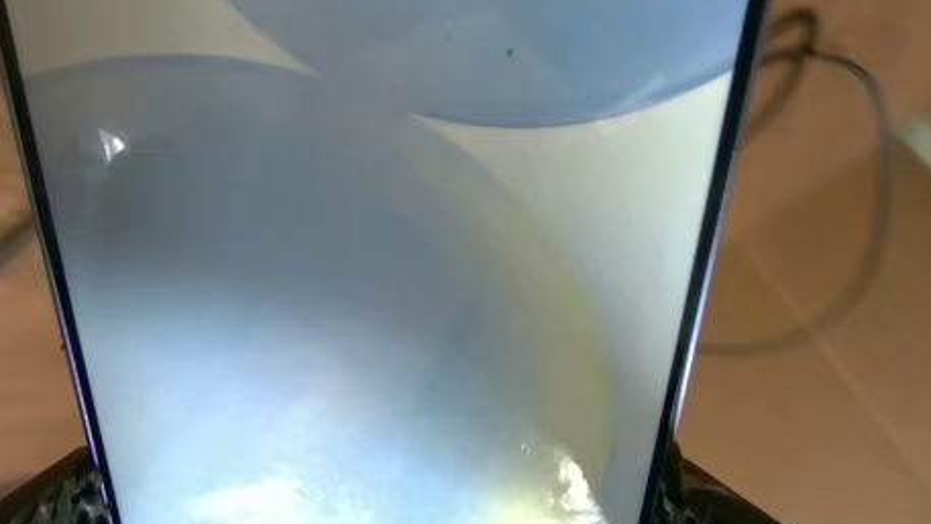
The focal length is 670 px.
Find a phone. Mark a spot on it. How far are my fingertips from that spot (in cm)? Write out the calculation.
Where the fingertips would meet: pixel (386, 487), depth ≈ 9.5 cm
Phone: pixel (379, 94), depth ≈ 6.7 cm
Forward = object depth - fingertip depth = 6.7 - 9.5 = -2.8 cm
Right of the fingertips ≈ 0.0 cm
Down from the fingertips ≈ -5.0 cm
Distance = √(forward² + right² + down²) = √((-2.8)² + 0.0² + (-5.0)²) = 5.7 cm
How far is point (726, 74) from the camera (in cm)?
6.4
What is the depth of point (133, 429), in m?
0.08
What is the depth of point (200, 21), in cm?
6.4
